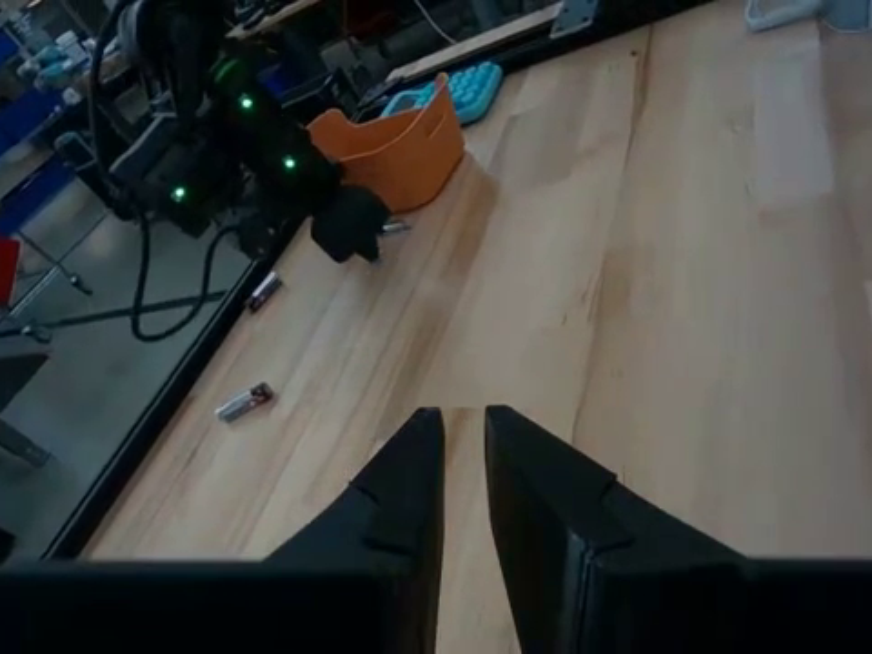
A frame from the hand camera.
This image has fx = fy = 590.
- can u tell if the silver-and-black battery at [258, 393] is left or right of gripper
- left
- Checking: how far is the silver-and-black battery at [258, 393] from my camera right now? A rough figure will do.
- around 49 cm
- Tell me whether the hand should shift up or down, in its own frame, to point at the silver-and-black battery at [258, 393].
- down
